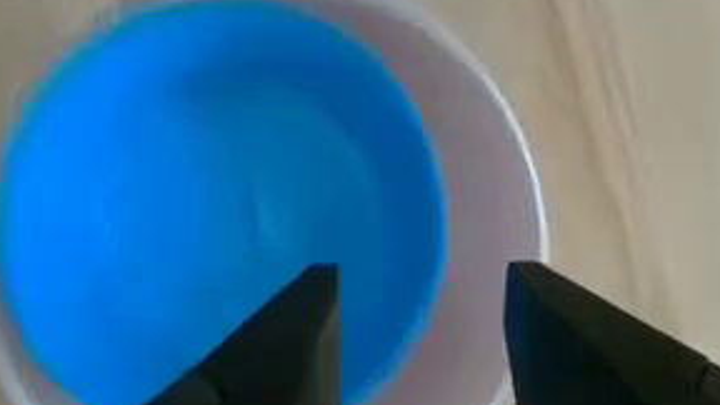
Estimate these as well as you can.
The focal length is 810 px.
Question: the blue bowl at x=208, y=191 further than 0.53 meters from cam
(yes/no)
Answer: no

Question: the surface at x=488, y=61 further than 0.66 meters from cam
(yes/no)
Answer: no

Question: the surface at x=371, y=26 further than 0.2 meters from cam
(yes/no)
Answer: yes

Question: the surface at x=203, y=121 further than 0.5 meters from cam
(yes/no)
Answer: no

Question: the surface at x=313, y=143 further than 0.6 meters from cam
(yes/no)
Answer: no

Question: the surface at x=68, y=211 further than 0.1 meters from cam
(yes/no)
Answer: yes

